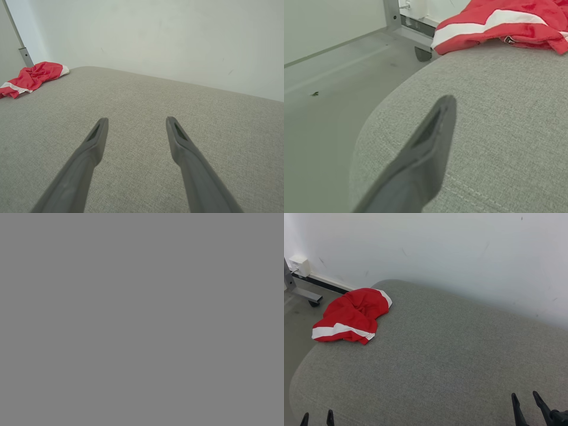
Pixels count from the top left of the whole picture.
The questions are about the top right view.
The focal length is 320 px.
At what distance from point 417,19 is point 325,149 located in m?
0.545

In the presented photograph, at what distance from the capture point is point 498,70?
1.090 ft

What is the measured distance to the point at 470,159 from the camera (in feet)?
0.851

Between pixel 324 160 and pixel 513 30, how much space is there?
0.502 meters

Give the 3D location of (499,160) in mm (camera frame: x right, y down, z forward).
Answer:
(59, 44, 250)

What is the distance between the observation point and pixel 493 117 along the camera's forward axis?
281 mm

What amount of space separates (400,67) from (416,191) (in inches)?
36.32

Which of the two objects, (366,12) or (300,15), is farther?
(366,12)

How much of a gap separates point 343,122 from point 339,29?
0.271 meters

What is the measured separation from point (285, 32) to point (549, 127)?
29.01 inches

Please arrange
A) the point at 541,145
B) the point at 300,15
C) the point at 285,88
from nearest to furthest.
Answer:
the point at 541,145
the point at 300,15
the point at 285,88

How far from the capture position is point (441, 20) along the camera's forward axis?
41.91 inches

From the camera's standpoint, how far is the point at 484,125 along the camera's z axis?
27.7cm

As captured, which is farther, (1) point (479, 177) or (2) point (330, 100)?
(2) point (330, 100)

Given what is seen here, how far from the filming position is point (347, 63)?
104.4cm

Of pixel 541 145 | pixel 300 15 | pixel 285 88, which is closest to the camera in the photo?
pixel 541 145

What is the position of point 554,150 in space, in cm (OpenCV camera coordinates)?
(10.3, 3.7, 24.0)

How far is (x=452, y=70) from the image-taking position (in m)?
0.354

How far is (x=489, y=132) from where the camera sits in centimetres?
27.1

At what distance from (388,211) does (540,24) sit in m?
0.324

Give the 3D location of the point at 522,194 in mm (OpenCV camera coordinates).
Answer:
(71, 67, 227)

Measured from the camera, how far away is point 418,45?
974mm
